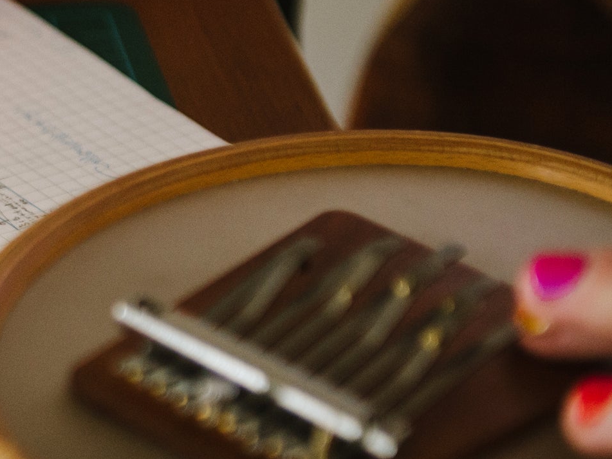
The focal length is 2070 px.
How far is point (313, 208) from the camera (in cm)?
40.9
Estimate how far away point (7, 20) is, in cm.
57.8
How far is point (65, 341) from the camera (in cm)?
37.7
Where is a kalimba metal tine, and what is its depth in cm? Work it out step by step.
Pixel: (417, 349)
Opposite edges: (365, 397), (491, 279)
Size in the image = √((491 - 365)² + (397 - 279)²) = 173 px
Actual size ≈ 3.1 cm
Distance from the camera = focal length × actual size / size in the image = 2070 × 3.1 / 173 = 37.1 cm
